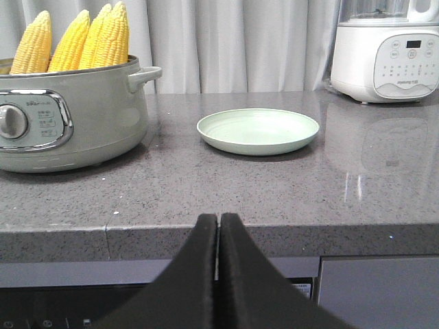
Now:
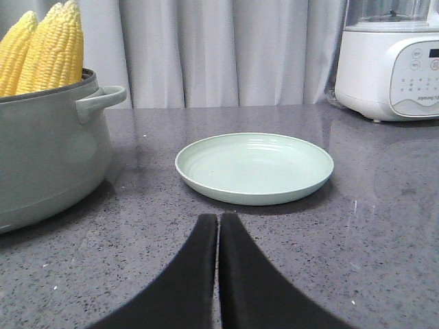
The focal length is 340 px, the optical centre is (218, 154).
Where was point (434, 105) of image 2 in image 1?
[412, 88]
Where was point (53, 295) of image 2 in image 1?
[120, 200]
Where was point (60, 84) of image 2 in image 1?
[114, 64]
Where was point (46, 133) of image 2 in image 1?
[109, 96]
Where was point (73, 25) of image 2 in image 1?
[122, 21]
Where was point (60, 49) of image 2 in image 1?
[113, 38]
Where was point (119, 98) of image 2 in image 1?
[157, 74]
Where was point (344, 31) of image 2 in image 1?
[338, 26]
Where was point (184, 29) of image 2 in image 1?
[201, 26]
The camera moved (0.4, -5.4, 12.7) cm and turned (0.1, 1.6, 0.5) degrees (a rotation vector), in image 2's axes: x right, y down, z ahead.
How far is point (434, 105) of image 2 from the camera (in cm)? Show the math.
Same point in image 1: (412, 88)
Lens distortion: small
Corrected for the turn = (412, 88) rotated by (-0.1, -1.6, -0.5) degrees = (399, 88)
Disparity in x = 399 − 434 = -35 px
Pixels from centre = 399 − 218 = 181 px
Depth = (focal length × move right − pixels from centre × move ahead) / disparity = (340 × 0.4 − 181 × 12.7) / (-35) = (136 − 2298.7) / (-35) = -2162.7 / (-35) = 61.8 cm
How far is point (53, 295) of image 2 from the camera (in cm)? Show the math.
Same point in image 1: (120, 200)
Lens distortion: small
Corrected for the turn = (120, 200) rotated by (-0.1, -1.6, -0.5) degrees = (110, 202)
Disparity in y = 202 − 295 = -93 px
Pixels from centre = 202 − 154 = 48 px
Depth = (focal length × move down − pixels from centre × move ahead) / disparity = (340 × (-5.4) − 48 × 12.7) / (-93) = (-1836 − 609.6) / (-93) = -2445.6 / (-93) = 26.3 cm
